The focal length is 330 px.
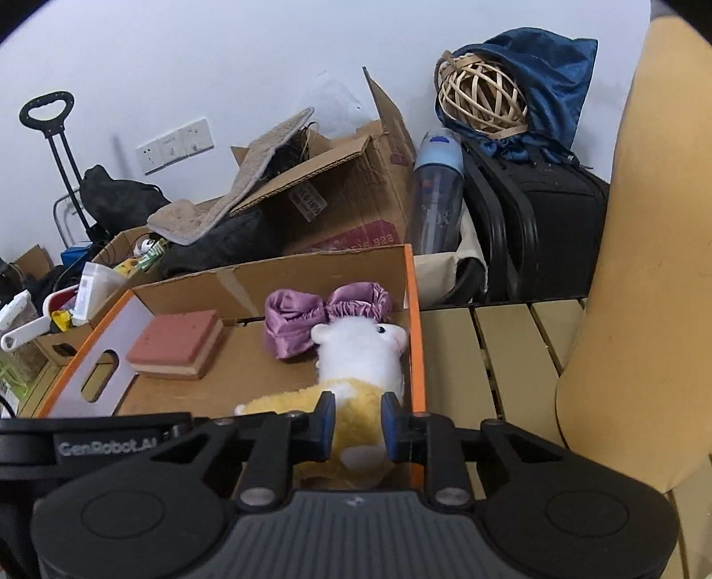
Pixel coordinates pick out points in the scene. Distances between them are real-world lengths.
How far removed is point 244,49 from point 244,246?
627 millimetres

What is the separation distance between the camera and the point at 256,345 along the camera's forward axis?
31.3 cm

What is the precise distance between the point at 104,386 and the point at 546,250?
0.613 m

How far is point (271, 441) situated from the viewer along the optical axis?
3.19 inches

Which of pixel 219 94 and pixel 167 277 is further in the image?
pixel 219 94

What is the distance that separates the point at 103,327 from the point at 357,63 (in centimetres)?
72.2

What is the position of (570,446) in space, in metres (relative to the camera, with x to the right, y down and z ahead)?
(0.140, 0.081, 0.173)

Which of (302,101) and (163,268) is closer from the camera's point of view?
(163,268)

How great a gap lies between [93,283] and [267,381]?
26.7 cm

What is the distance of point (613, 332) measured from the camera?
0.126 meters

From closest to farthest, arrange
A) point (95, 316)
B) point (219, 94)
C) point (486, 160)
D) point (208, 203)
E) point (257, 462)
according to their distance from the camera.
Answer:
point (257, 462) → point (95, 316) → point (486, 160) → point (219, 94) → point (208, 203)

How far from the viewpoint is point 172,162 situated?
2.449 feet

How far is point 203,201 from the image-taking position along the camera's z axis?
0.824 metres

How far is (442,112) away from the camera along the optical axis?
1.892 feet

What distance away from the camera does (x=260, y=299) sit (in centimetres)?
32.5

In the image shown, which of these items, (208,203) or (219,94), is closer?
(219,94)

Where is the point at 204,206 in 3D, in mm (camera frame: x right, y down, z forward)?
(-410, -310, 784)

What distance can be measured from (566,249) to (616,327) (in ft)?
1.289

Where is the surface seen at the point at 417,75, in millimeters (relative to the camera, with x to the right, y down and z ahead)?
(137, -563, 594)

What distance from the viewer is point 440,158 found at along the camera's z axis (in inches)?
15.26

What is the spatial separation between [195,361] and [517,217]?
0.329 metres

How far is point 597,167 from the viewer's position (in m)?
0.654

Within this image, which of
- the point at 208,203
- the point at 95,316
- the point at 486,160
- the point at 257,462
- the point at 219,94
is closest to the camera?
the point at 257,462
